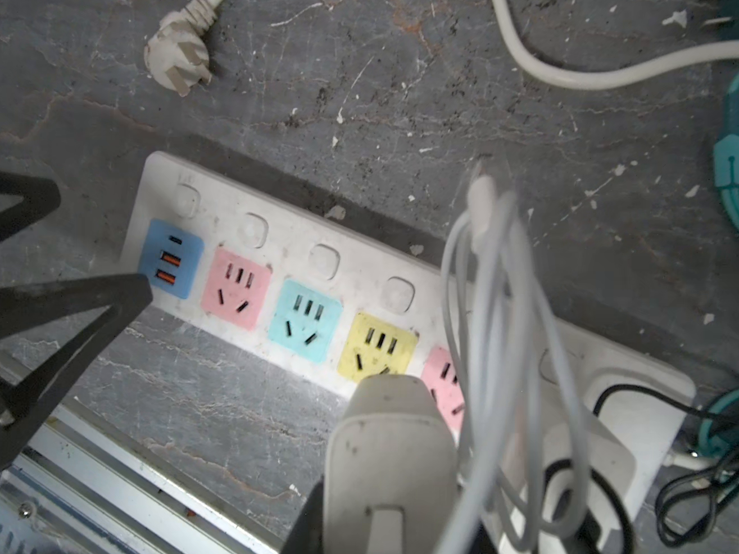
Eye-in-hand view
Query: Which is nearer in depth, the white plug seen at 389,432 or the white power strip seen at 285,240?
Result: the white plug
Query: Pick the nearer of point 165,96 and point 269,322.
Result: point 269,322
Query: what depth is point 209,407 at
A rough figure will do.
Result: 25 cm
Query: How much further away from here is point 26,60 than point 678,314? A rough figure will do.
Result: 8 cm
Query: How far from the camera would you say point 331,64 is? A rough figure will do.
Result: 22 cm
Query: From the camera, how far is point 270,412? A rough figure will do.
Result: 24 cm
